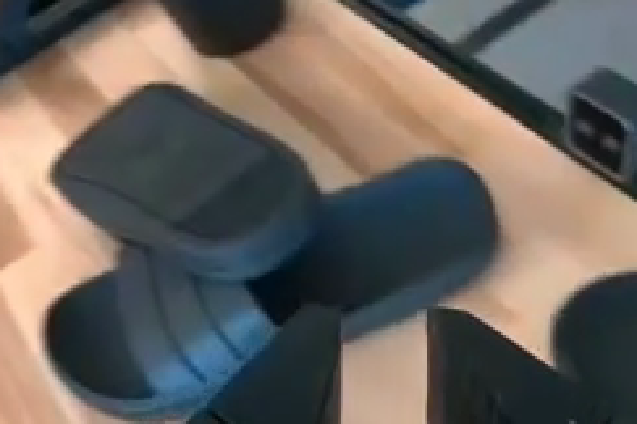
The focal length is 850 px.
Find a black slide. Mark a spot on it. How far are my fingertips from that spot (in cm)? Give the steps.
Where the fingertips would meet: pixel (396, 349), depth ~ 11.0 cm
Black slide: pixel (158, 328), depth ~ 42.8 cm
Forward = object depth - fingertip depth = 42.8 - 11.0 = 31.8 cm
Right of the fingertips ~ -9.0 cm
Down from the fingertips ~ 4.5 cm
Straight-line distance = sqrt(forward**2 + right**2 + down**2) = sqrt(31.8**2 + (-9.0)**2 + 4.5**2) = 33.4 cm
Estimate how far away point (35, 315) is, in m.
0.527
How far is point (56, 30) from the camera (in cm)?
71.9
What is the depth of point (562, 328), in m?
0.389
